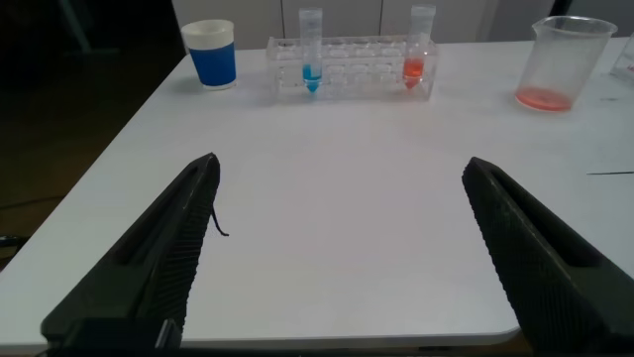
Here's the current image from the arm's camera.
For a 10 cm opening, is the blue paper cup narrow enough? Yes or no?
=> yes
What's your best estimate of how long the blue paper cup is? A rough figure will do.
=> 11 cm
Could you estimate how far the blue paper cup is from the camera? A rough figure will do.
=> 46 cm
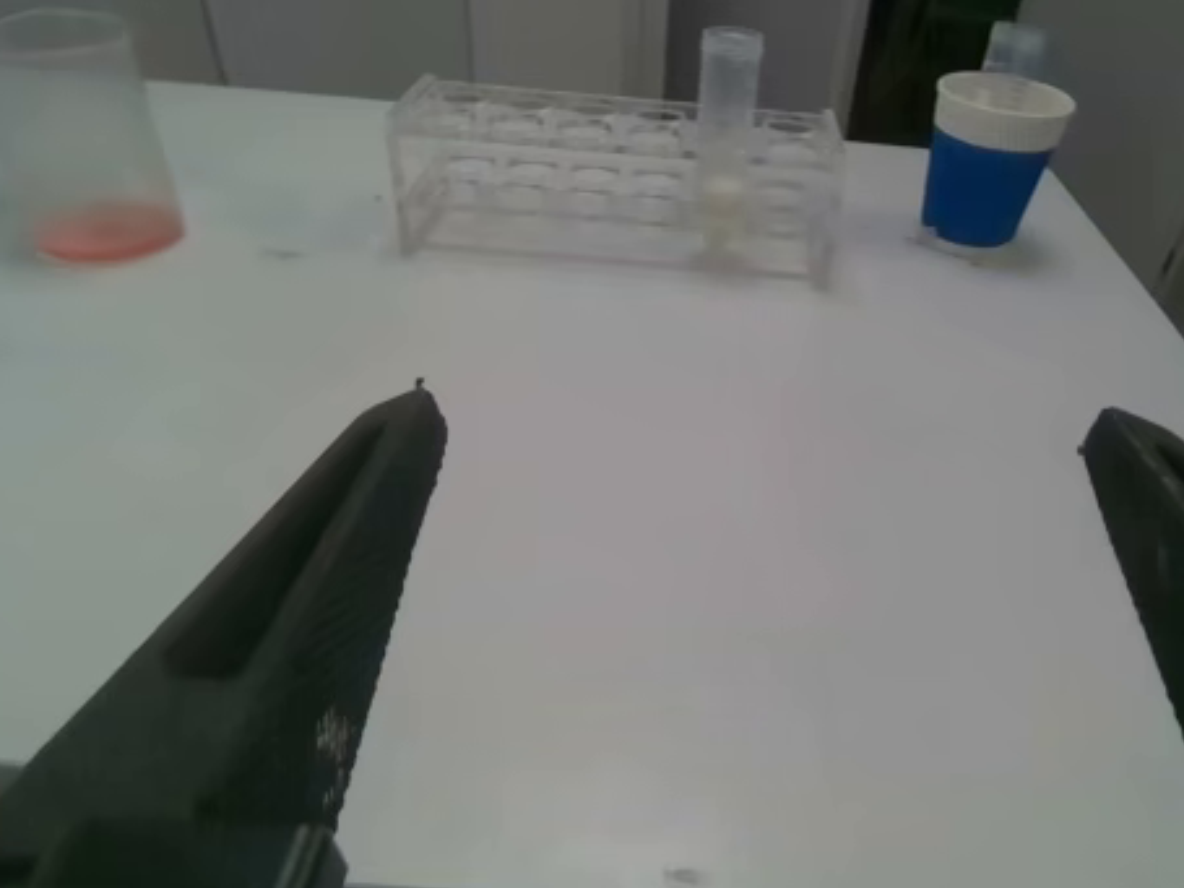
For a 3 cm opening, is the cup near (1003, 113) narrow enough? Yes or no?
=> no
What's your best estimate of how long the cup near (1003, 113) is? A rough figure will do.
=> 10 cm
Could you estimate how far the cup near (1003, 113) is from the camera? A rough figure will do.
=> 45 cm
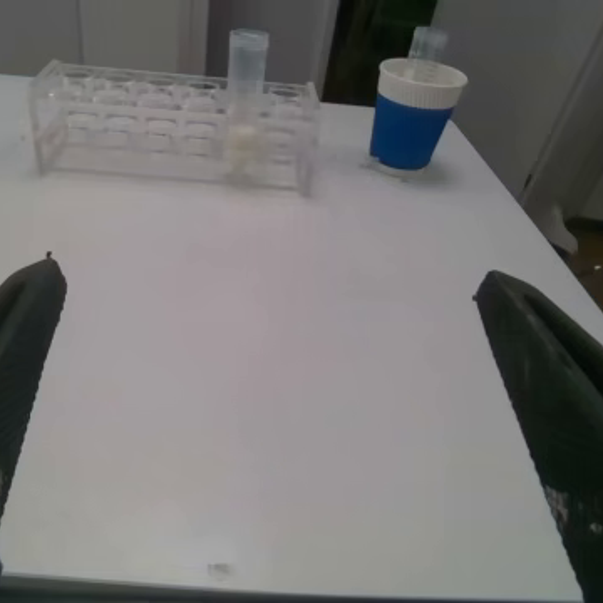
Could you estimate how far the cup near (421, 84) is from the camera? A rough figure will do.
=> 46 cm
